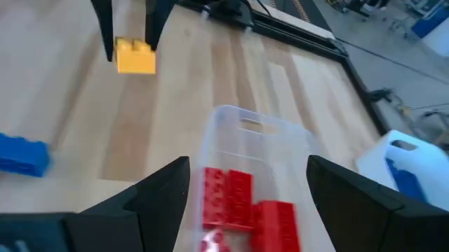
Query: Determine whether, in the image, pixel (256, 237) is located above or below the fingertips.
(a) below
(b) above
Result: (a) below
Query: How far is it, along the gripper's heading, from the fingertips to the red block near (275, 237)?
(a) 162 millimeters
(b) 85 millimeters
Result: (b) 85 millimeters
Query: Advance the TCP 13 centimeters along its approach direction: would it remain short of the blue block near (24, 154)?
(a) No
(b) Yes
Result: (a) No
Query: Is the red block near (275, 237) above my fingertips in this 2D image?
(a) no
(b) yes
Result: (a) no
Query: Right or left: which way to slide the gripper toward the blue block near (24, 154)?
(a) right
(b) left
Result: (b) left
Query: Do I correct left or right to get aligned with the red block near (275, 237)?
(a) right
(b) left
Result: (a) right
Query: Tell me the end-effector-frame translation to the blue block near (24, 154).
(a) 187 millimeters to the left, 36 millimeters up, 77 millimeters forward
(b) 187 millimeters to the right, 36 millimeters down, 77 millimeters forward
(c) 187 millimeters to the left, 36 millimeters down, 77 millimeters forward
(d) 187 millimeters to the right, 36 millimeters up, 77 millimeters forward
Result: (c) 187 millimeters to the left, 36 millimeters down, 77 millimeters forward
